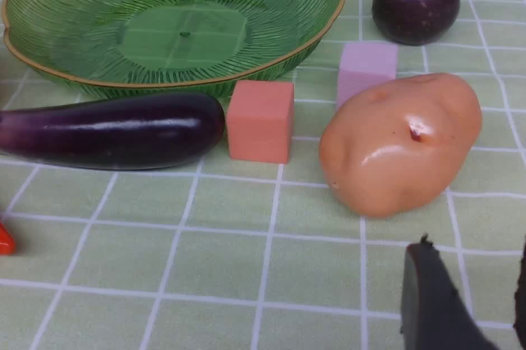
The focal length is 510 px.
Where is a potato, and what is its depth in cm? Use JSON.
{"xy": [398, 142], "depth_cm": 22.9}
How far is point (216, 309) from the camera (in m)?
0.231
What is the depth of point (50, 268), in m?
0.250
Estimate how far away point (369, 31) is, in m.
0.399
